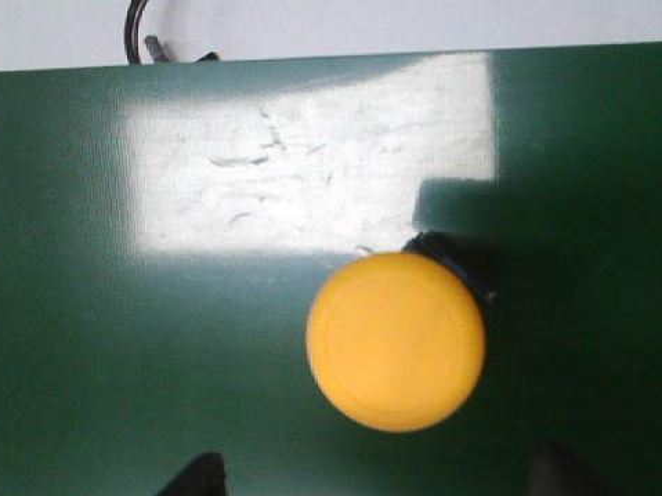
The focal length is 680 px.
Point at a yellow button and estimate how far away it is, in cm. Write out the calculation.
Pixel: (395, 325)
Opposite edges: (395, 253), (395, 431)
Apparent span = 431 − 253 = 178 px
Real span ≈ 3.8 cm
Depth = focal length × real span ÷ apparent span = 680 × 3.8 ÷ 178 = 14.5 cm
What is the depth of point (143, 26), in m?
0.28
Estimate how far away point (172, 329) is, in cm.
22.8
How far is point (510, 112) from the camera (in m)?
0.20
